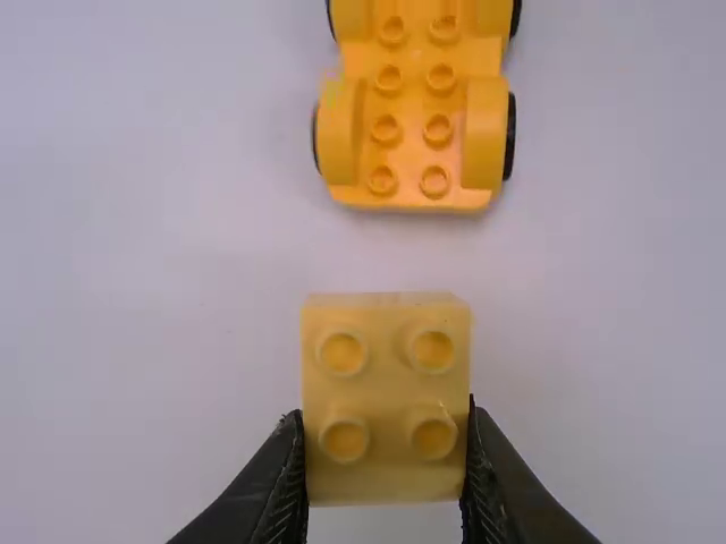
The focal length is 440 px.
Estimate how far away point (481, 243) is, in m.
0.151
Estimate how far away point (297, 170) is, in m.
0.165
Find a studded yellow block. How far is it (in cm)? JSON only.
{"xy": [383, 354], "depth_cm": 8.6}
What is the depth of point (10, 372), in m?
0.183
